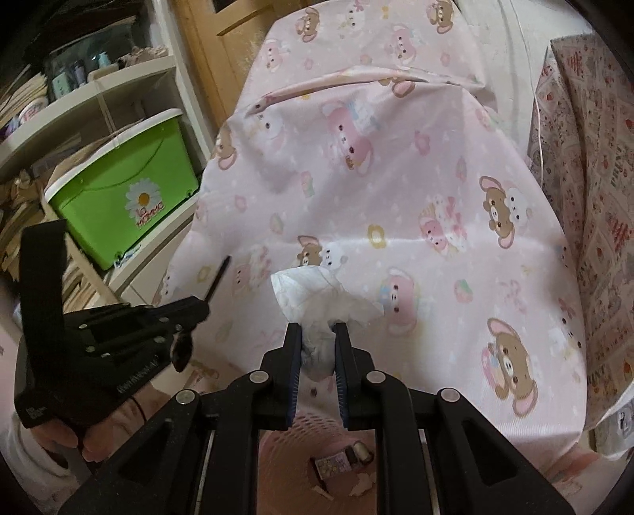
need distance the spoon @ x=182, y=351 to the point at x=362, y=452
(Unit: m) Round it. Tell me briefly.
roughly 0.48 m
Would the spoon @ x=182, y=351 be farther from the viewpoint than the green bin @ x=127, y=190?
No.
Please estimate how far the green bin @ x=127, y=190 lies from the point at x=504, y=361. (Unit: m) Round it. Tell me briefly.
roughly 0.74 m
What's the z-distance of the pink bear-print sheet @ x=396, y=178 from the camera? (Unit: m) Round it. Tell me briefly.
It's 0.25 m away.
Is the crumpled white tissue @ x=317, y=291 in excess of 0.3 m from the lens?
No.
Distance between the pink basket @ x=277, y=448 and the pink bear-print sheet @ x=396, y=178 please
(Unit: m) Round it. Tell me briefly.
Somewhere around 0.47 m.
